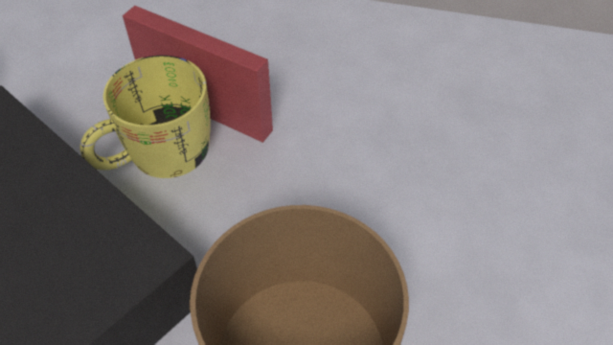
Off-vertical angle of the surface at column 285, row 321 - 90 degrees
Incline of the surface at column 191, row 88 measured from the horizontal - 87 degrees
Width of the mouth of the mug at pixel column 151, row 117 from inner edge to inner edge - 0.071 meters
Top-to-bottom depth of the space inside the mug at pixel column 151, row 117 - 0.063 meters
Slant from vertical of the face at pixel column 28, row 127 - 90 degrees
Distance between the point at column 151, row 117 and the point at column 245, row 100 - 0.090 meters
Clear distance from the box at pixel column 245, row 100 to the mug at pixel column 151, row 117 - 0.005 meters
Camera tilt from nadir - 38 degrees
